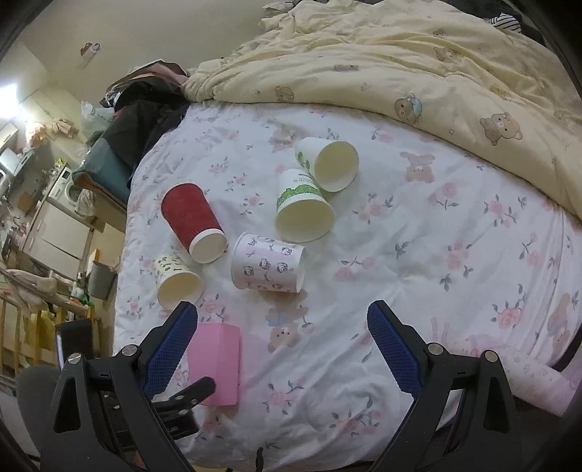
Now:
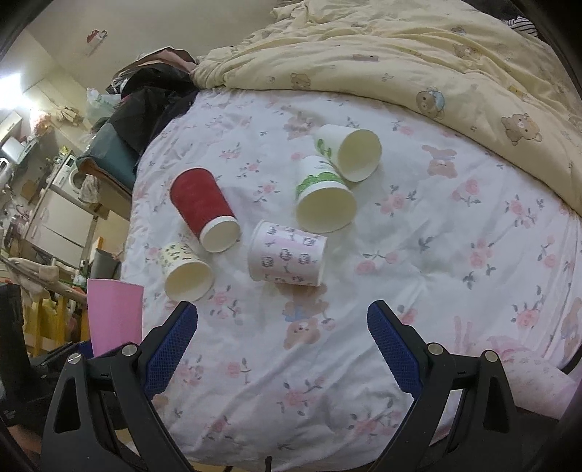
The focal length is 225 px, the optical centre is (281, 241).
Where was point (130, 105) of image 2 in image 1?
[123, 119]
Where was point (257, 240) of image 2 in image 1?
[238, 251]
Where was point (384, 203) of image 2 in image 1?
[361, 211]
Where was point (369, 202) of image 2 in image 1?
[347, 210]
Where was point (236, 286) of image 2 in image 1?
[224, 294]
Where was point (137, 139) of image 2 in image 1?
[131, 154]
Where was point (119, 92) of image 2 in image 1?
[112, 105]
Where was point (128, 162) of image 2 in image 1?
[122, 176]
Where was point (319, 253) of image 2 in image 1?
[296, 262]
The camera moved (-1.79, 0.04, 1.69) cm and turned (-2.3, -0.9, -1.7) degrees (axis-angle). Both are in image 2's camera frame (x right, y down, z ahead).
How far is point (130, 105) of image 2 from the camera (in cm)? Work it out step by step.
Match in image 1: (123, 119)
Lens distortion: too large to triangulate
Estimated depth ≈ 60.1 cm
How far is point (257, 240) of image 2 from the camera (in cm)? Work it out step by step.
Match in image 1: (238, 251)
Lens distortion: small
Corrected for the turn = (238, 251) rotated by (2.3, 0.9, 1.7) degrees = (242, 241)
Parallax in x = 242 − 257 = -15 px
Pixels from centre = 242 − 281 = -39 px
Depth = (focal length × move right − pixels from centre × move ahead) ÷ parallax = (225 × (-1.79) − (-39) × 1.69) ÷ (-15) = (-402.75 − (-65.91)) ÷ (-15) = -336.84 ÷ (-15) = 22.5 cm
